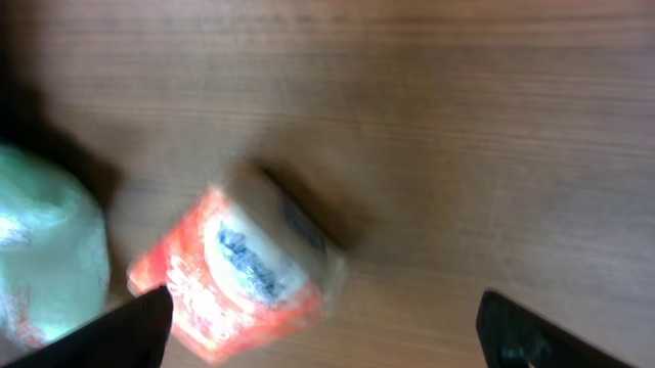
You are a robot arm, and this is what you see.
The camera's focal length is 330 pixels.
Should you shift left or right to be lined up with the packet at [247, 262]? Tell me briefly.
That's left.
How far ahead along the tool axis is the packet at [247, 262] from the TCP? Tell me briefly.
Approx. 1.3 cm.
How far is the packet at [247, 262] displaced vertically from the end effector's aim, in the end effector frame? Tell me briefly.
About 0.5 cm up.
